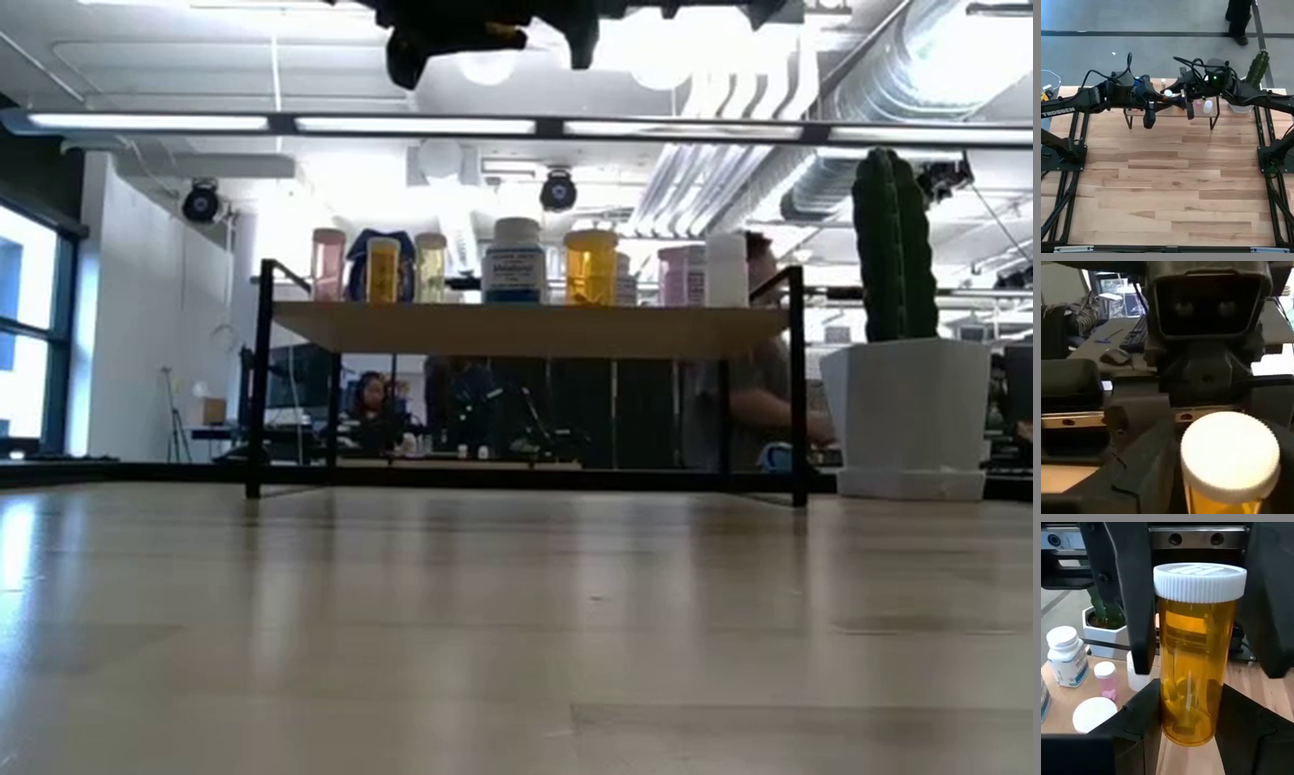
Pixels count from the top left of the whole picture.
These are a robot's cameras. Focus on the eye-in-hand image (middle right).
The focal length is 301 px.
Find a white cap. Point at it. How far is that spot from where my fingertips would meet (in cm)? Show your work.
Where the fingertips would meet: pixel (1219, 429), depth ≈ 10.9 cm
White cap: pixel (1230, 458), depth ≈ 7.6 cm
Ahead = object depth − fingertip depth = 7.6 − 10.9 = -3.3 cm
Right of the fingertips ≈ 0.0 cm
Down from the fingertips ≈ 0.2 cm
Straight-line distance = √(ahead² + right² + down²) = √((-3.3)² + 0.0² + 0.2²) = 3.3 cm
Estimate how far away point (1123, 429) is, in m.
0.133
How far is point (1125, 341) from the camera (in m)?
1.094
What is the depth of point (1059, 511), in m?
0.035
